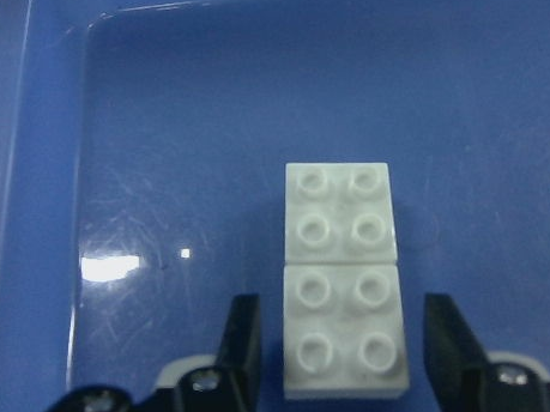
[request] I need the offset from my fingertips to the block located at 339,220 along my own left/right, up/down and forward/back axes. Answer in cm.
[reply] 0.0 cm to the left, then 2.8 cm up, then 1.0 cm forward
